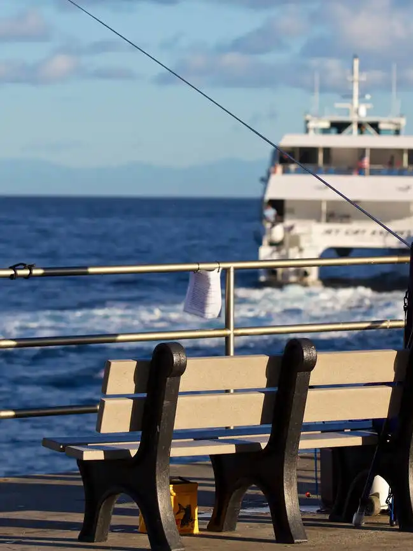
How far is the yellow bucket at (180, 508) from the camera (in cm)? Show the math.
Edge pixels: (139, 514), (198, 514)
Real span ~ 23.8 cm
Span in the image = 198 - 139 = 59 px
Focal length ~ 2710 px
Depth = focal length * real span / span in the image = 2710 * 23.8 / 59 = 1093.2 cm
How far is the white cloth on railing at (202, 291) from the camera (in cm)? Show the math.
Edge pixels: (204, 270), (204, 319)
Real span ~ 25.7 cm
Span in the image = 319 - 270 = 49 px
Depth = focal length * real span / span in the image = 2710 * 25.7 / 49 = 1421.4 cm
